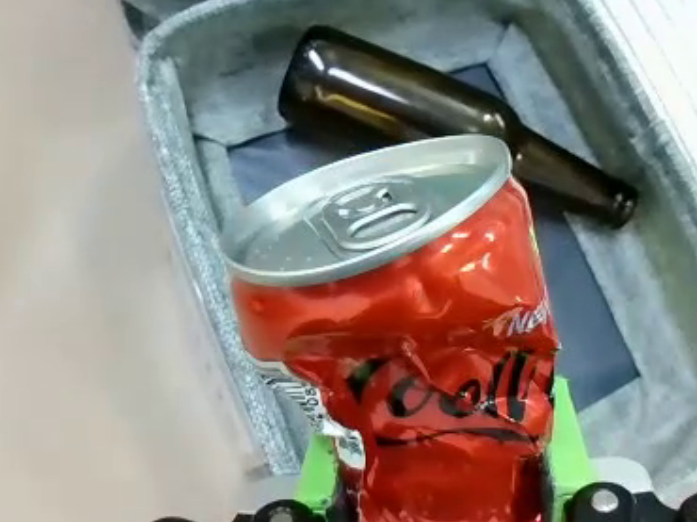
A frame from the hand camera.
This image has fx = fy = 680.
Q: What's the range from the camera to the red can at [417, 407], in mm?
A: 106 mm.
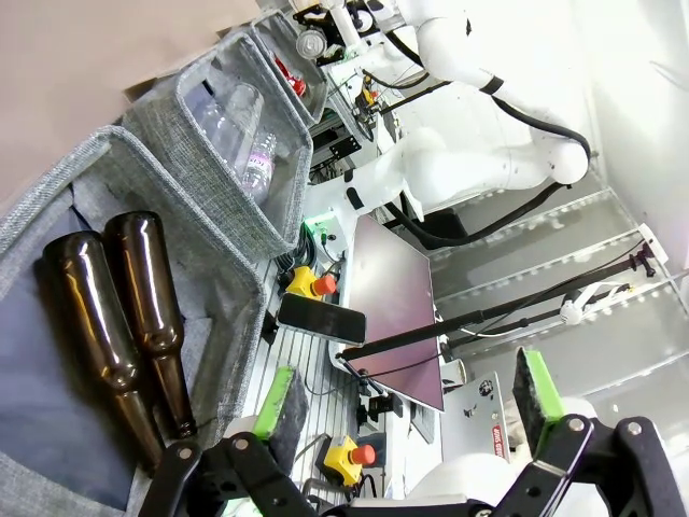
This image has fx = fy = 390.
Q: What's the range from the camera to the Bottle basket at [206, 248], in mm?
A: 356 mm.
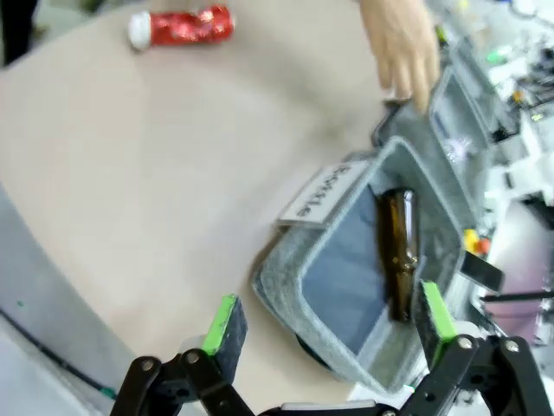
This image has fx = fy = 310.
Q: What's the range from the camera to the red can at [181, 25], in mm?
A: 313 mm.
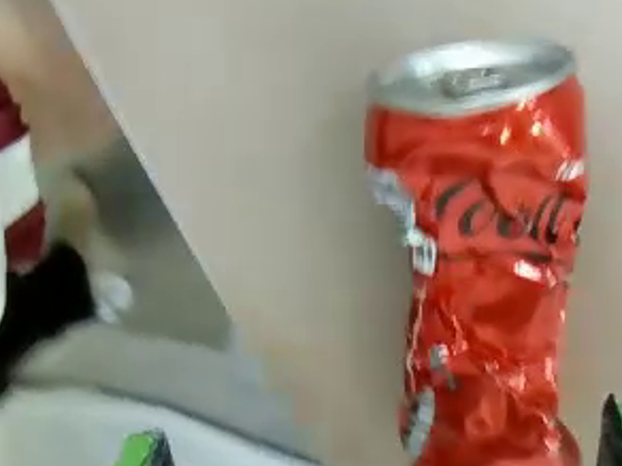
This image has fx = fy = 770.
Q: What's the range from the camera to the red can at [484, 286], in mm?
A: 184 mm.
